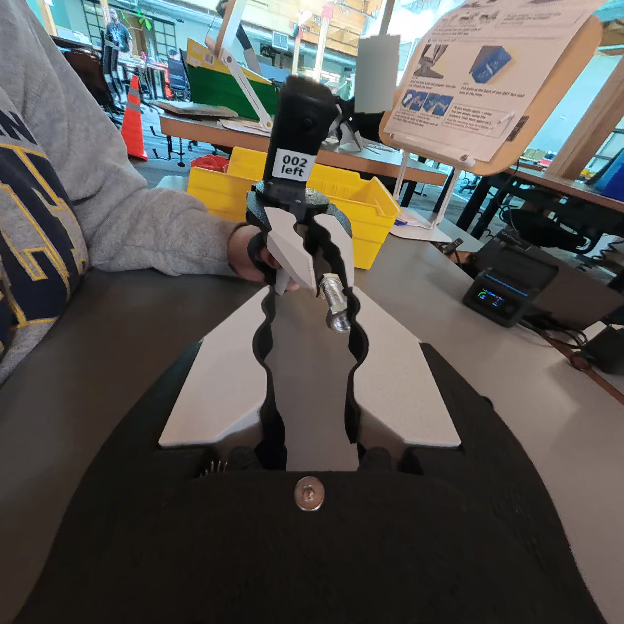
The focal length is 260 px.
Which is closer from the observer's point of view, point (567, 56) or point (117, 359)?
point (117, 359)

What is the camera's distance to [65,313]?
0.25m

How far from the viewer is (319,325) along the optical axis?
305 millimetres

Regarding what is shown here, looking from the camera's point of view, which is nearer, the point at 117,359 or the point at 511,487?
the point at 511,487

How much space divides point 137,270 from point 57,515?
0.826 ft

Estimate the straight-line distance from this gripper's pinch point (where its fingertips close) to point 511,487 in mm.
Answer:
118

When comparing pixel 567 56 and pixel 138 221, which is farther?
pixel 567 56

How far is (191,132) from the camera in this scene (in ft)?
1.86

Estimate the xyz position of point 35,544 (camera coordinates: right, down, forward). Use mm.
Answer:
(-141, 119, 133)

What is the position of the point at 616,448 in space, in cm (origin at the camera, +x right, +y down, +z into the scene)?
(28.9, 13.0, 24.8)

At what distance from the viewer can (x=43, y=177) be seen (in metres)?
0.21

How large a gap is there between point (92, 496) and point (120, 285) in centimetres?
30.4

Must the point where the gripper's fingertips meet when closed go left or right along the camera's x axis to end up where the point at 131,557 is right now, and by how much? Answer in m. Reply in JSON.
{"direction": "left", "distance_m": 0.029}

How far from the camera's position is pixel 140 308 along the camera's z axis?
27.4cm

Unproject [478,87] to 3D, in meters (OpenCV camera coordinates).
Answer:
(0.314, -0.422, 0.493)

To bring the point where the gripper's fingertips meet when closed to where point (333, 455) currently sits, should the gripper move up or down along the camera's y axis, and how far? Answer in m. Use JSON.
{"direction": "down", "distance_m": 0.120}

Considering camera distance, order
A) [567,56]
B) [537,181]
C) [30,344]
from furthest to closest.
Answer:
[537,181]
[567,56]
[30,344]

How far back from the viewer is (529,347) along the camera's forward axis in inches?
13.76

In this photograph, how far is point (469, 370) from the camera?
29.4 cm

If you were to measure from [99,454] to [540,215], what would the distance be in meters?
2.90

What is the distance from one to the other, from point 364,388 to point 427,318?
31.8 cm

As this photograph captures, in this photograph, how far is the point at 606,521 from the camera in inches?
7.68

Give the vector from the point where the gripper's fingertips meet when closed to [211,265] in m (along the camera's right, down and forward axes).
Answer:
(-0.121, -0.043, 0.162)

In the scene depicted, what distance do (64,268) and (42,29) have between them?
225 millimetres

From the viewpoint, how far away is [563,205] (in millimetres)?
1439

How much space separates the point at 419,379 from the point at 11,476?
23.2 cm

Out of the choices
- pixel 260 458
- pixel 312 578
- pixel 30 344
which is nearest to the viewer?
pixel 312 578
